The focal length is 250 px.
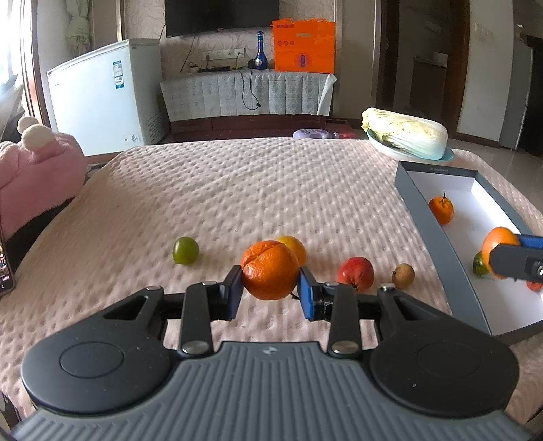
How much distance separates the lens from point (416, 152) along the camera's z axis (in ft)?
1.479

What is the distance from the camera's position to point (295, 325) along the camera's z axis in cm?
19.9

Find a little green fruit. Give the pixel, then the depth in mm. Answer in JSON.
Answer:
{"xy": [185, 250], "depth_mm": 247}

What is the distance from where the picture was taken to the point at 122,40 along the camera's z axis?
1572 mm

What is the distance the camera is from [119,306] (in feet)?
0.252

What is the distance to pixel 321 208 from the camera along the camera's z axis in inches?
13.21

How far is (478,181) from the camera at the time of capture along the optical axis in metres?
0.340

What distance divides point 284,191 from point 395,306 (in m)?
0.297

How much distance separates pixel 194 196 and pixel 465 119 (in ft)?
9.546

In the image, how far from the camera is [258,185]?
383 millimetres

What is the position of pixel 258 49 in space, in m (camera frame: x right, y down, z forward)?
(-0.099, -1.268, 1.669)

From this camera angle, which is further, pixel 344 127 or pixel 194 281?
pixel 344 127

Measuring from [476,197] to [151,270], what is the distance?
0.515 meters

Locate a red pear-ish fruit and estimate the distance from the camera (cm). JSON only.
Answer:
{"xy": [356, 273], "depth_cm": 20.8}

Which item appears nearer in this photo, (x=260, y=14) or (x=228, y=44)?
(x=260, y=14)

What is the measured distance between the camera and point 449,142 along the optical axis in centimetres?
205.6

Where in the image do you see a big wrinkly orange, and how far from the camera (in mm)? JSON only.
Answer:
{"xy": [270, 270], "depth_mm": 142}

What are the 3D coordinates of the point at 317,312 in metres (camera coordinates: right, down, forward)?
(0.020, 0.043, 0.104)

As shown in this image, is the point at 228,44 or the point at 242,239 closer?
the point at 242,239

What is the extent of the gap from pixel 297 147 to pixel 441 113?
2.719 metres

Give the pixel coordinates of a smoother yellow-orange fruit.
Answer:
(294, 248)
